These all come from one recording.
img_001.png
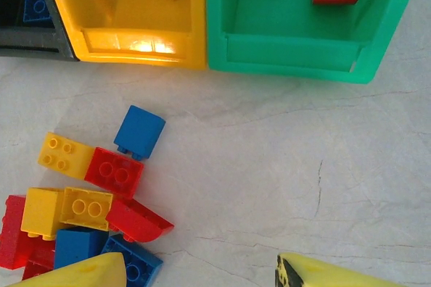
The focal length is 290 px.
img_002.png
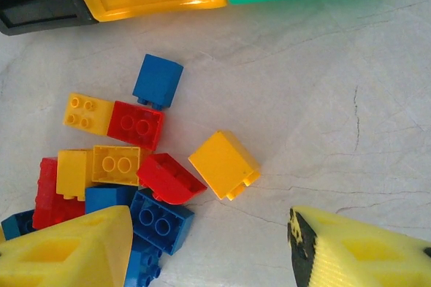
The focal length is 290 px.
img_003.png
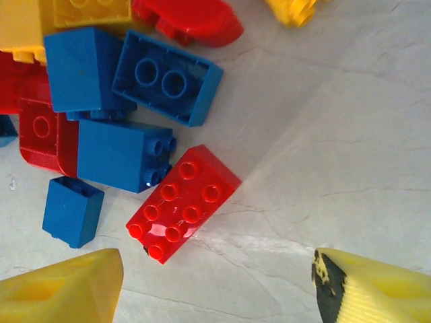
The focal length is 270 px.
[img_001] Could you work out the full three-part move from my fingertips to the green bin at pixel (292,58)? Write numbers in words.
right: seven centimetres, up: five centimetres and forward: fifteen centimetres

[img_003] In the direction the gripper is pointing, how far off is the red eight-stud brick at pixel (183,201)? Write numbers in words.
five centimetres

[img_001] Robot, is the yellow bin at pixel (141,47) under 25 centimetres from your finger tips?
yes

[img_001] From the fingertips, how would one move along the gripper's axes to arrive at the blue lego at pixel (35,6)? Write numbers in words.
left: sixteen centimetres, up: nine centimetres and forward: twenty-five centimetres

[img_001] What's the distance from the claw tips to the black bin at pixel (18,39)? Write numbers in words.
twenty-eight centimetres

